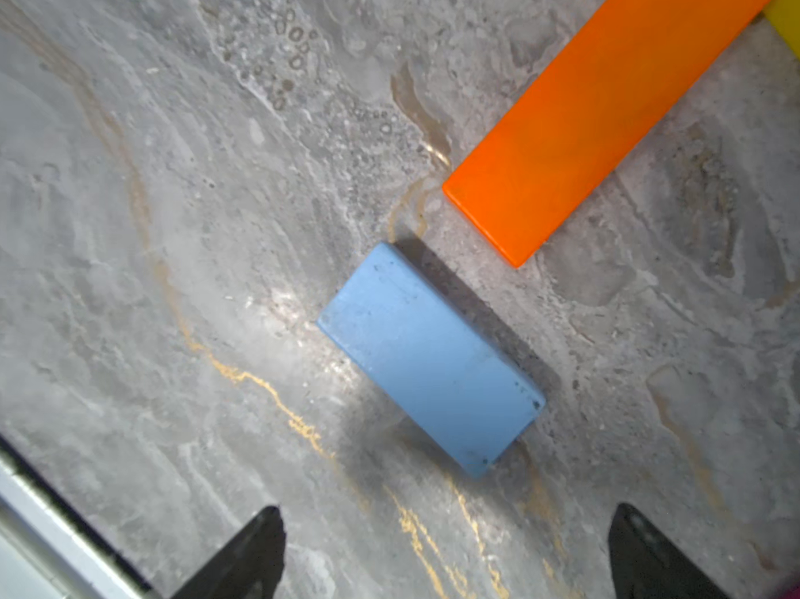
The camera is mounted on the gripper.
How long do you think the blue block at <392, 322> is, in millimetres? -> 60 mm
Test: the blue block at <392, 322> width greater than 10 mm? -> yes
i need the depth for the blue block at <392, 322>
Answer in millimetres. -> 104 mm
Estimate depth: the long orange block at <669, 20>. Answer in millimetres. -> 94 mm
